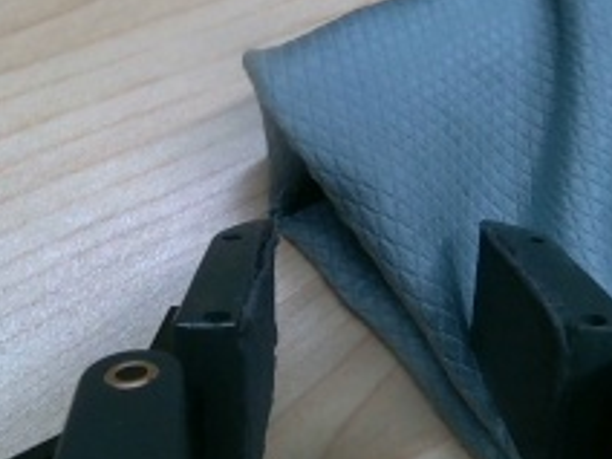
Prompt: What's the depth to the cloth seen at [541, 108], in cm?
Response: Maybe 12.0 cm.

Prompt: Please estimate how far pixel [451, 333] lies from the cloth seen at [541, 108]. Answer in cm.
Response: Around 4.9 cm.

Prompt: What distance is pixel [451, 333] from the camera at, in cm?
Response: 10.2 cm.

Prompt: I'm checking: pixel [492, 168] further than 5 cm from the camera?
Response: Yes

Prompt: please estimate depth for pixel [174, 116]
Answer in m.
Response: 0.132 m.

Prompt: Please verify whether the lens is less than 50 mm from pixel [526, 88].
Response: No

